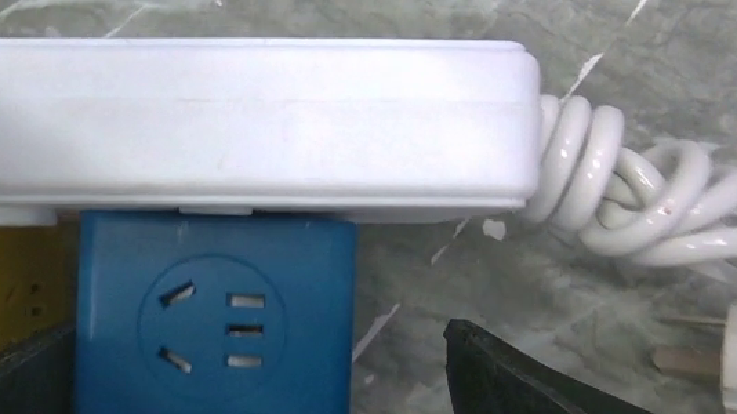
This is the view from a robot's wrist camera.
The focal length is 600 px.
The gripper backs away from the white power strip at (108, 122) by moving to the right.
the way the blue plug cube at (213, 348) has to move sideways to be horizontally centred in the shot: right.
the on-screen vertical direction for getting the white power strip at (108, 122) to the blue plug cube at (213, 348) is down
